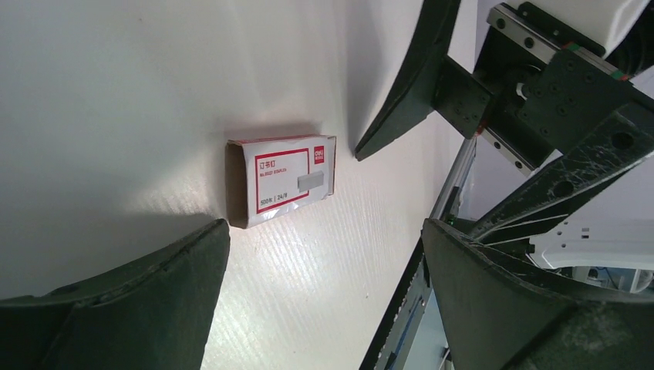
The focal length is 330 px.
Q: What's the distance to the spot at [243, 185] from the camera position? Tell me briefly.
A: About 154 millimeters.
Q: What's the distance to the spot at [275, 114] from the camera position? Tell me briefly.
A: About 172 millimeters.
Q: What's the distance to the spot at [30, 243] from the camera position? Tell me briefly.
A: About 92 millimeters.
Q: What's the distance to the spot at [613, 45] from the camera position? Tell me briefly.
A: About 164 millimeters.
